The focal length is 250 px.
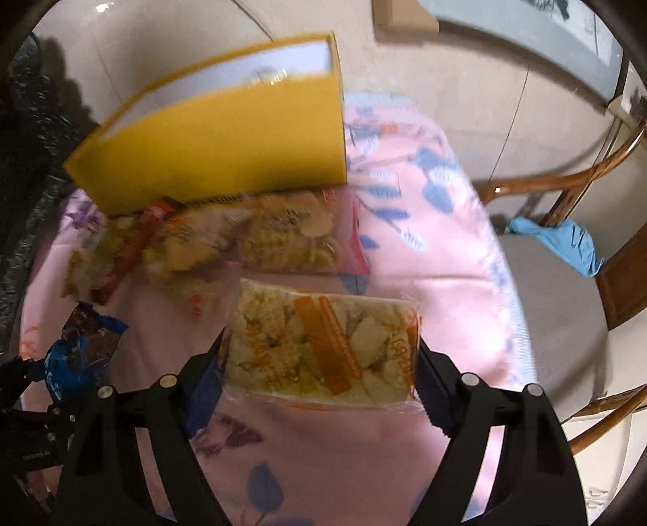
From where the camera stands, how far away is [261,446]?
12.8cm

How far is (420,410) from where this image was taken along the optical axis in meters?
0.129

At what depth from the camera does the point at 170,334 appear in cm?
17.2

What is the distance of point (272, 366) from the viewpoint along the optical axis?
0.085 metres

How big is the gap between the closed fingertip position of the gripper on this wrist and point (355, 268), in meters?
0.063

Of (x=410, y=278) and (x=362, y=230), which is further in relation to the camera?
(x=362, y=230)

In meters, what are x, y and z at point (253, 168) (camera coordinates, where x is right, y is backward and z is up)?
(-0.054, -0.187, 0.078)

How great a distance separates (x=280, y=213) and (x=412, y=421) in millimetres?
175

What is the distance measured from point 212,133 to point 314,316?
15.2 cm

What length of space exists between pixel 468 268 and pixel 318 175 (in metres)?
0.142

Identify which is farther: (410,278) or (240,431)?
(410,278)

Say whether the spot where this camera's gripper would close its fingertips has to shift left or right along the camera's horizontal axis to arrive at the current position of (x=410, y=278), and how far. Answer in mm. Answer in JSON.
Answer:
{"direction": "right", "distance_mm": 65}

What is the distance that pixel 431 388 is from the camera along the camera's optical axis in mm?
73

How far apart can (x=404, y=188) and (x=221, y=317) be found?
196 mm

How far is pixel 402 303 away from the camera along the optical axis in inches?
3.83

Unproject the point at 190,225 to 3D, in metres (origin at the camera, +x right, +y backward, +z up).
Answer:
(-0.109, -0.187, 0.033)

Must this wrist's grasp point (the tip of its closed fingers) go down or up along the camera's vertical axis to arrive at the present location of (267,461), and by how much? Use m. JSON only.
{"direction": "down", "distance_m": 0.092}

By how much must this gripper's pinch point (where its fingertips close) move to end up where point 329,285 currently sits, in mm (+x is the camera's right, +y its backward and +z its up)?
(5, -52, 22)

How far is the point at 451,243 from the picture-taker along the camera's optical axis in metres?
0.186

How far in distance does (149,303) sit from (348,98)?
39.7 centimetres

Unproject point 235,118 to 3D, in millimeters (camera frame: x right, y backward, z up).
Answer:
(-59, -144, 101)

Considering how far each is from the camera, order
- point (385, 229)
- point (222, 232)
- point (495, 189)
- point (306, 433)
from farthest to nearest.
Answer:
point (495, 189), point (385, 229), point (222, 232), point (306, 433)

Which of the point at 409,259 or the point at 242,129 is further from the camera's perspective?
the point at 409,259

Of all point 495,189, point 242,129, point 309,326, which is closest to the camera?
point 309,326

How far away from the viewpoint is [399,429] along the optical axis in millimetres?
126

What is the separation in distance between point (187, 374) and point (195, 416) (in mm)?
16

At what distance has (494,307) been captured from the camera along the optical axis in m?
0.154
